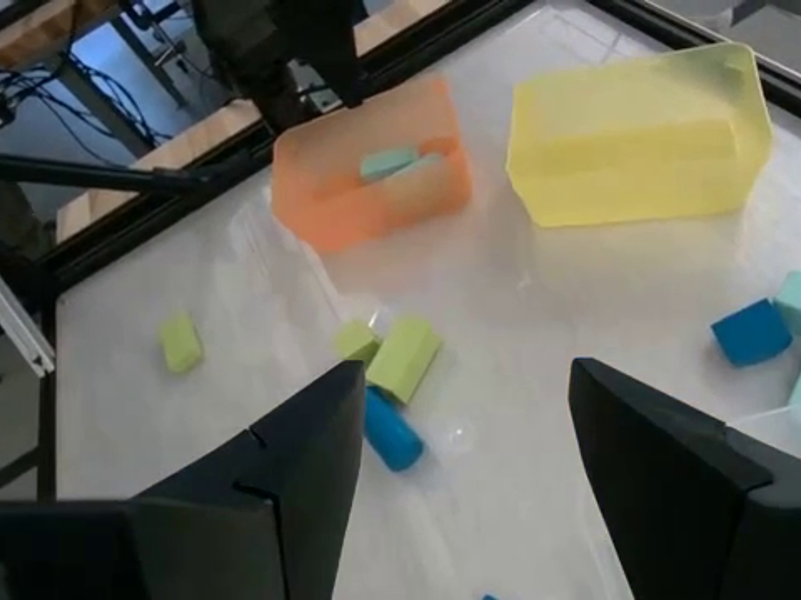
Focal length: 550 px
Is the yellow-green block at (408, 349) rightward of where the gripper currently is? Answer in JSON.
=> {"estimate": false}
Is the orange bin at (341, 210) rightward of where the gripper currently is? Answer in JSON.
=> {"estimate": false}
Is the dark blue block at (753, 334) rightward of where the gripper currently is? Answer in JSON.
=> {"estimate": true}
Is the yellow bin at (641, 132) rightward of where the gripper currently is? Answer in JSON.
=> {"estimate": true}
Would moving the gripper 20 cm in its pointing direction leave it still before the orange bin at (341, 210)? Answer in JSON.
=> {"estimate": true}
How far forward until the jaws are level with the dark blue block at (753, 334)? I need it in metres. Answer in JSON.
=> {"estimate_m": 0.220}
